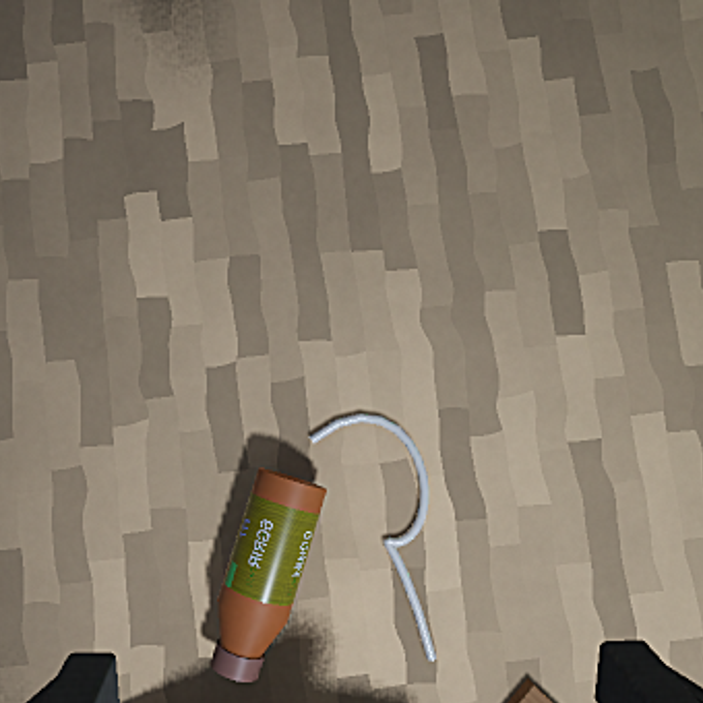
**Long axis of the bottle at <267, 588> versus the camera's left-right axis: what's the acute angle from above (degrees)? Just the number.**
73

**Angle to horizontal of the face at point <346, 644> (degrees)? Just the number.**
0

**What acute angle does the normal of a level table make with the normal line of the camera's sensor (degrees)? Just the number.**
10

